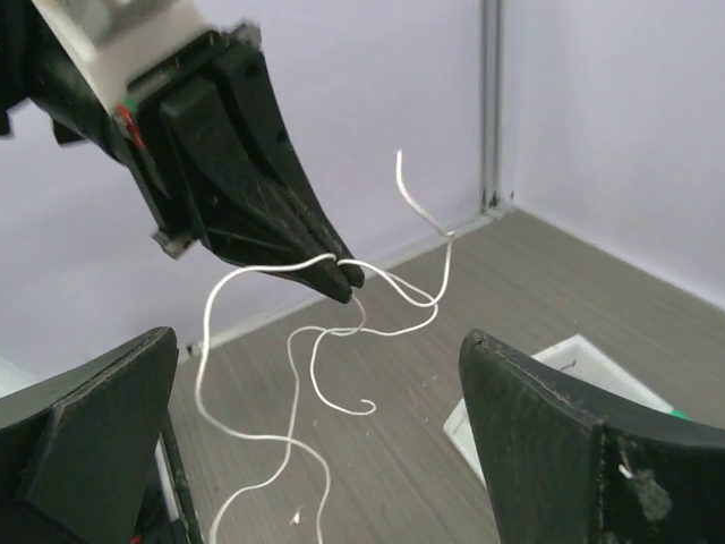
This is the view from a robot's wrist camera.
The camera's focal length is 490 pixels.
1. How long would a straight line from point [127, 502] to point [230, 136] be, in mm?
That's roughly 145 mm.
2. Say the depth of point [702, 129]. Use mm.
Estimated at 627 mm.
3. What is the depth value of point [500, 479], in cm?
11.7 cm from the camera.
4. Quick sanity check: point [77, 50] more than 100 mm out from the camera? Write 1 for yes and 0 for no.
1
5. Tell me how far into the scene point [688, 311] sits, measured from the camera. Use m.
0.683 m, roughly.
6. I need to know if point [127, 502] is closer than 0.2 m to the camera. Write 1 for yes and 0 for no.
1
